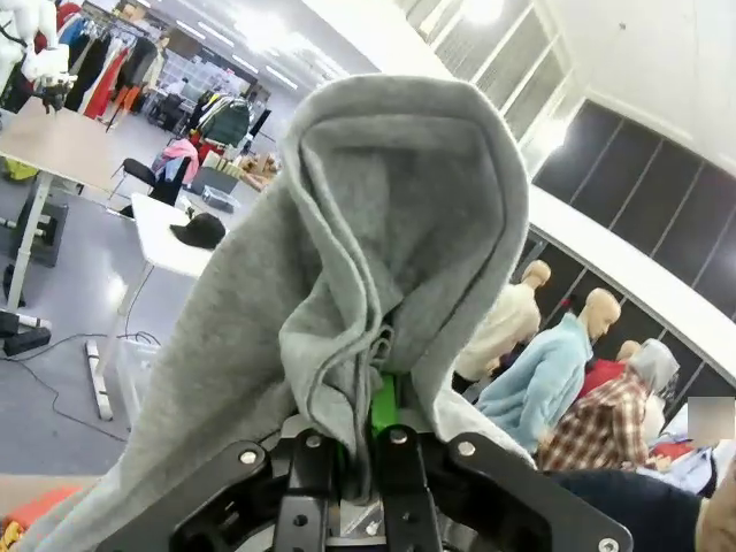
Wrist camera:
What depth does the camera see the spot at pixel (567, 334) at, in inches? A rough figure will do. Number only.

63

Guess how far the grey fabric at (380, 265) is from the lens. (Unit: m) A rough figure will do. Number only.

0.12

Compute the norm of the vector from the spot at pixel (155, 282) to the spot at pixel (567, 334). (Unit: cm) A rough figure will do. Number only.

266

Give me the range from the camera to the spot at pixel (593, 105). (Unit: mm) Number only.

4471

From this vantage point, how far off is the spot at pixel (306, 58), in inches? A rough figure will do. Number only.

174

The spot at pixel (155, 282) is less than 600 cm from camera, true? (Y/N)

Y

